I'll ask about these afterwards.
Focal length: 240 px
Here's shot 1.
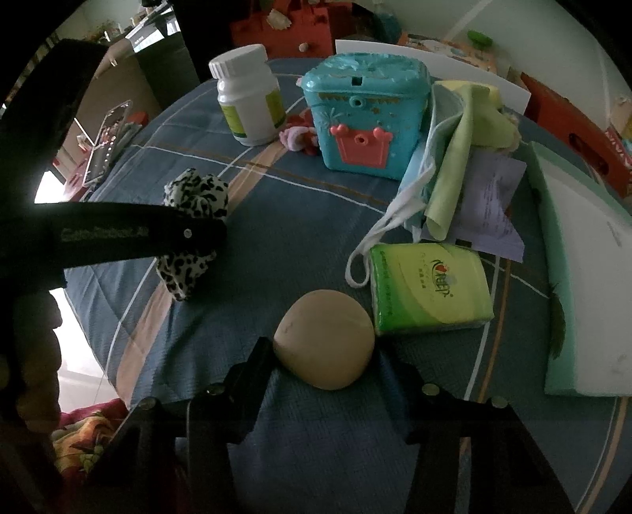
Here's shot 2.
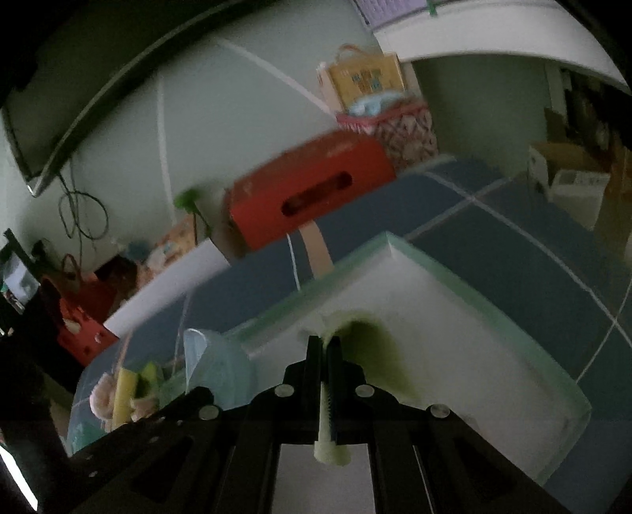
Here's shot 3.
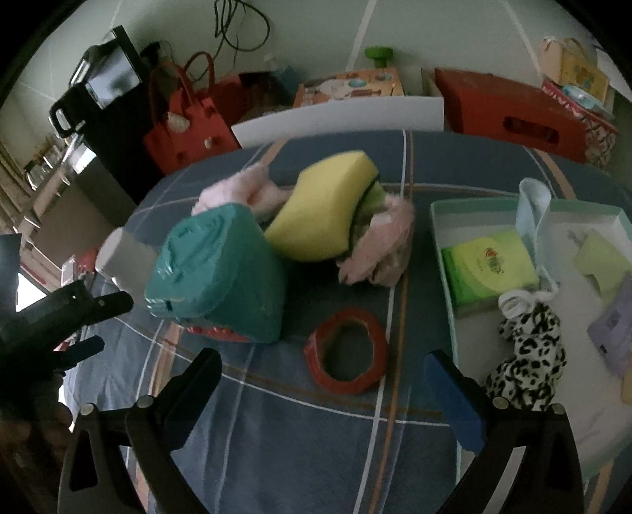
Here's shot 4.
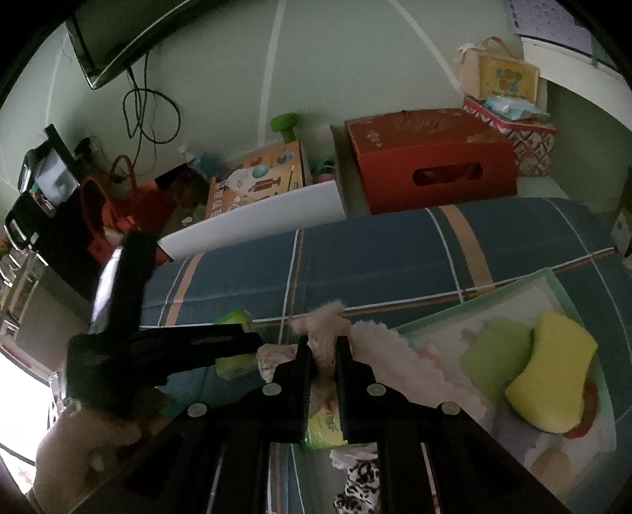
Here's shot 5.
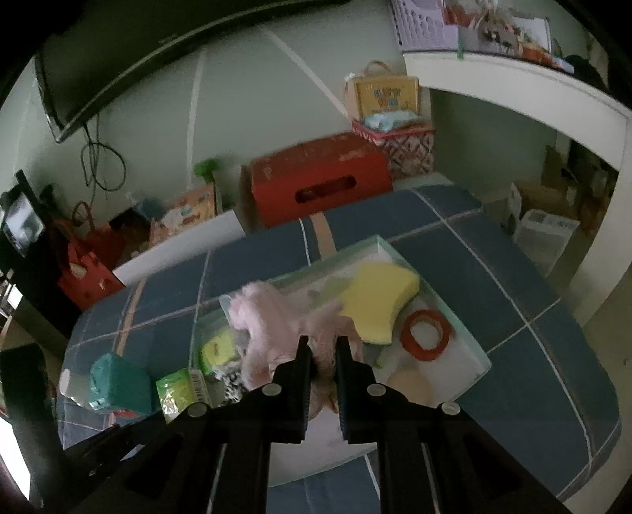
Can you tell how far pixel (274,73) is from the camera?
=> About 50.9 centimetres
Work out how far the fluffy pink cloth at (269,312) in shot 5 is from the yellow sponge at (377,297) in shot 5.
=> About 10.9 centimetres
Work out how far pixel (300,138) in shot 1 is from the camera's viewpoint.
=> About 17.0 centimetres
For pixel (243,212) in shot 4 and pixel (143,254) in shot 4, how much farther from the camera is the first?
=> About 26.5 centimetres
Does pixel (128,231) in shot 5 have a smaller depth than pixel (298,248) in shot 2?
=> No
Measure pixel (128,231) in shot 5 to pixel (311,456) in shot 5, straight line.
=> About 79.5 centimetres
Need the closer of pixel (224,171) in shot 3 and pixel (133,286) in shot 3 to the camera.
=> Pixel (133,286) in shot 3
